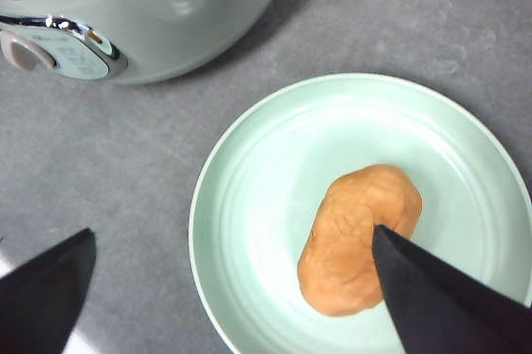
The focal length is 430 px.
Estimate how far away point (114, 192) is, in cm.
34.3
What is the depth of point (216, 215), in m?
0.301
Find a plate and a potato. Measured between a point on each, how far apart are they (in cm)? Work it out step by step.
Plate: pixel (328, 126), depth ~ 30.3 cm
Potato: pixel (375, 195), depth ~ 23.3 cm
Gap in the image plane ~ 4.0 cm
Depth gap = 30.3 - 23.3 = 7.0 cm
Straight-line distance = sqrt(gap in the image plane**2 + depth gap**2) = sqrt(4.0**2 + 7.0**2) = 8.1 cm
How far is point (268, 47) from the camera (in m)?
0.343
